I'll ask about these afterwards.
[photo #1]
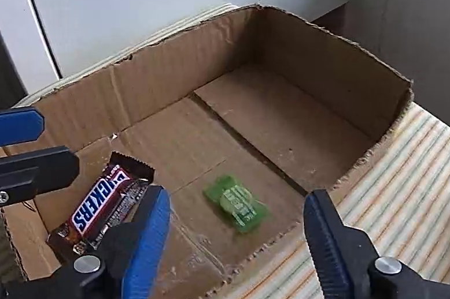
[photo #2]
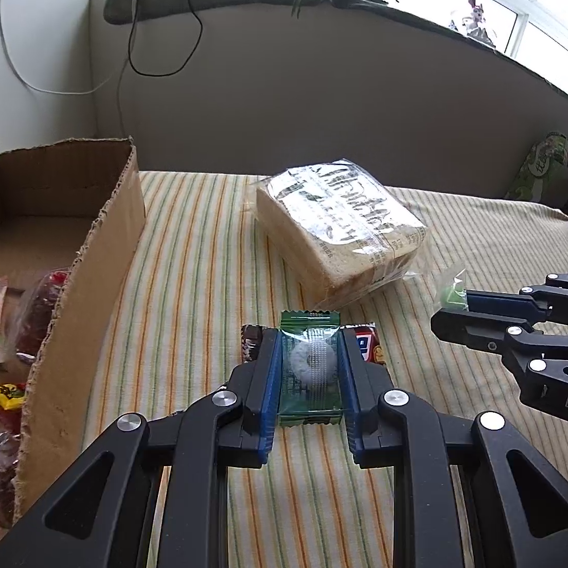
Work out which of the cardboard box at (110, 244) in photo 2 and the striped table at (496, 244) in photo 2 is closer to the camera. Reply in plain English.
Of the cardboard box at (110, 244) in photo 2 and the striped table at (496, 244) in photo 2, nearest the camera position is the cardboard box.
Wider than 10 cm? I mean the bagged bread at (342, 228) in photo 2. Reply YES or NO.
NO
